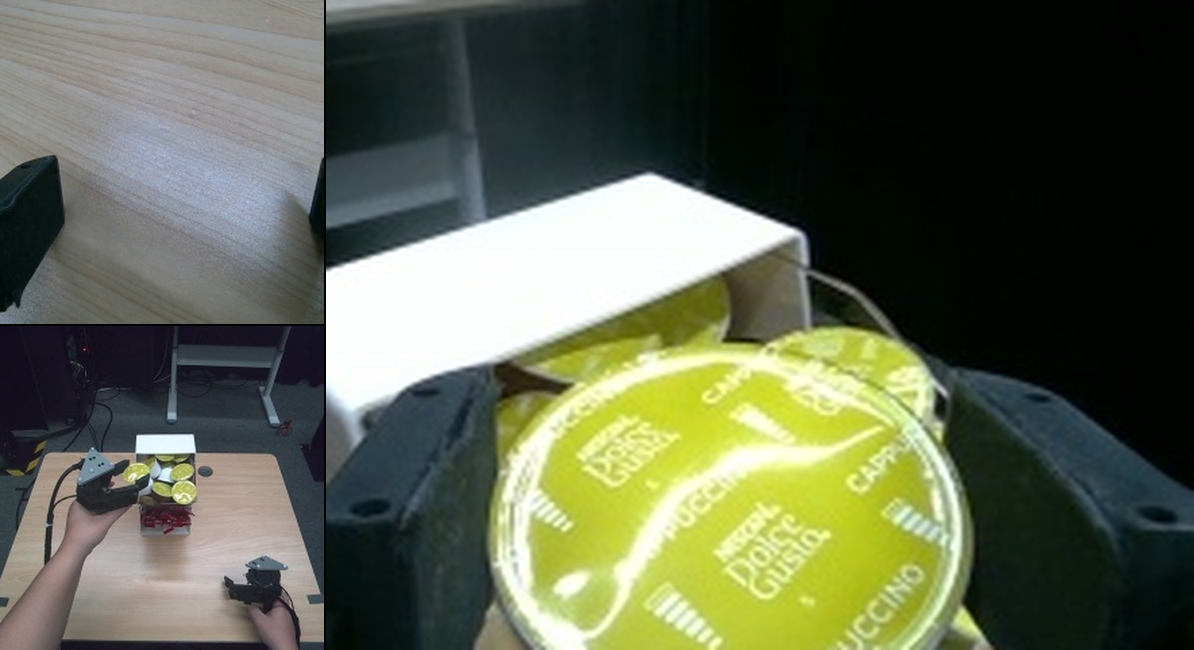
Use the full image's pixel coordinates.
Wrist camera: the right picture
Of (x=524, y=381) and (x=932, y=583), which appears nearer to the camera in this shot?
(x=932, y=583)

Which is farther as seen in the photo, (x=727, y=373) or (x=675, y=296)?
(x=675, y=296)

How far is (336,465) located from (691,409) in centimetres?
11.8

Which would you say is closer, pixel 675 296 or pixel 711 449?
pixel 711 449

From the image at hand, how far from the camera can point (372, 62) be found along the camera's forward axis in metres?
1.68

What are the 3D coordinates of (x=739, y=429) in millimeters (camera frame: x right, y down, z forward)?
(-2, 12, 96)

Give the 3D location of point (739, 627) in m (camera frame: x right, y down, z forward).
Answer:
(-0.002, 0.028, 0.080)

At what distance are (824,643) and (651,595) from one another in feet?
0.06

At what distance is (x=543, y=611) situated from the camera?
0.262ft

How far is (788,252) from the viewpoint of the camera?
0.25 metres

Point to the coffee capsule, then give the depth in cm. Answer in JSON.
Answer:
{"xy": [727, 527], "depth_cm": 8.8}

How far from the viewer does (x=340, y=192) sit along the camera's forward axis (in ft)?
5.55

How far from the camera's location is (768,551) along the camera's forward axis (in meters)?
0.09

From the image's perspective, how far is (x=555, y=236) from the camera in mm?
237

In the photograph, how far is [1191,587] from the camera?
0.07 metres

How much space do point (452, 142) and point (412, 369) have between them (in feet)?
5.86

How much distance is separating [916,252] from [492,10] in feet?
3.10

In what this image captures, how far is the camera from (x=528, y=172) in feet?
6.52
